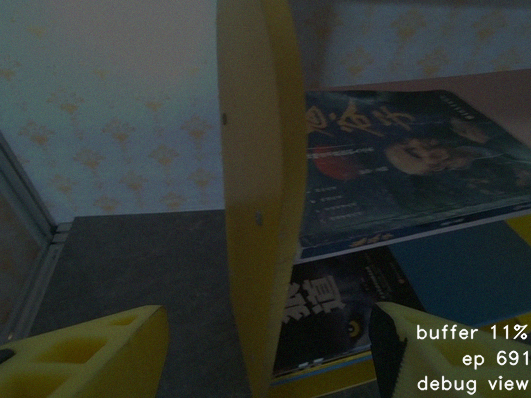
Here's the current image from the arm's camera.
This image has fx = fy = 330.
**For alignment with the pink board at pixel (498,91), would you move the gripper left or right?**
right

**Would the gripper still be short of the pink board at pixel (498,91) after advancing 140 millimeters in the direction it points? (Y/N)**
Y

